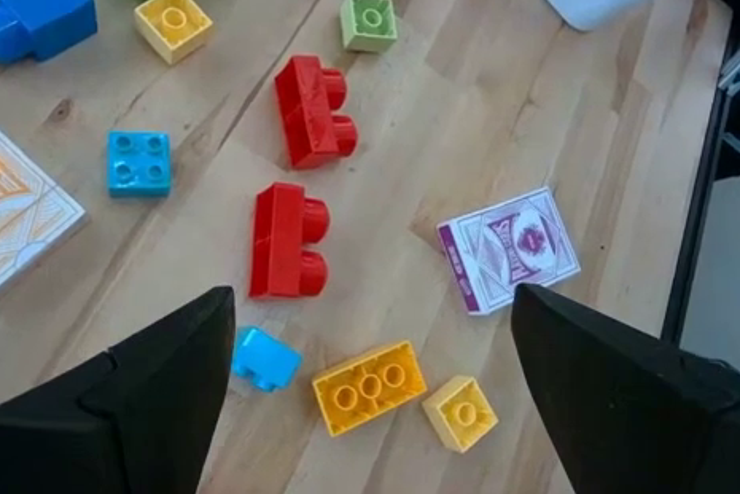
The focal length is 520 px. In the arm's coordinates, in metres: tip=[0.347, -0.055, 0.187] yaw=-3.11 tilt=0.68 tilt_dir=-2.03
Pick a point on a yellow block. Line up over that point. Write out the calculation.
Yellow block: pixel (374, 383)
Where the gripper would land: (224, 328)
Offset right in the picture: about 0.085 m
Offset up in the picture: about -0.031 m
Picture right, in the arm's axes = (cos(yaw), sin(yaw)) = (cos(-3.11), sin(-3.11)) = (-1.000, -0.032)
Picture up, in the arm's axes = (-sin(yaw), cos(yaw)) = (0.032, -1.000)
Move = offset right * picture right + offset up * picture up = 0.085 * (-1.000, -0.032) + (-0.031) * (0.032, -1.000) = (-0.086, 0.028) m
Target = tip + move = (0.347, -0.055) + (-0.086, 0.028) = (0.261, -0.027) m
Distance to move = sqrt((-0.086)^2 + 0.028^2) = 0.090 m
Lined up to begin with (within 0.02 m)? 0.090 >= 0.02, so no
